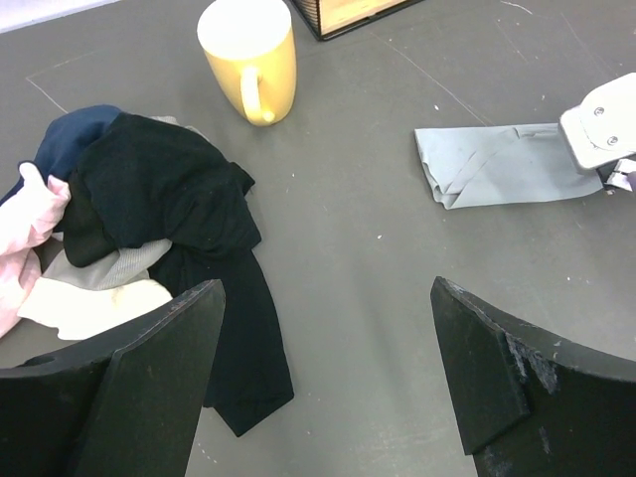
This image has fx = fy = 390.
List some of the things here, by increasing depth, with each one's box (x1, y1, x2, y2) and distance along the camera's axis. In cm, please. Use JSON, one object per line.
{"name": "black cloth", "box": [77, 113, 293, 435], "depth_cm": 30.5}
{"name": "cream cloth", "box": [18, 277, 172, 340], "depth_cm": 31.1}
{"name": "pink cloth", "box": [0, 163, 71, 337], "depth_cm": 31.1}
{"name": "black cloth", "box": [60, 171, 117, 267], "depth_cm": 31.6}
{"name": "gray folded cloth", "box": [42, 239, 172, 291], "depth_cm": 31.9}
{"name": "yellow mug", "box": [197, 0, 296, 126], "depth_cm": 32.0}
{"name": "navy blue cloth", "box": [0, 105, 121, 206], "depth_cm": 33.4}
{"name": "gray folded cloth", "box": [415, 123, 602, 209], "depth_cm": 38.2}

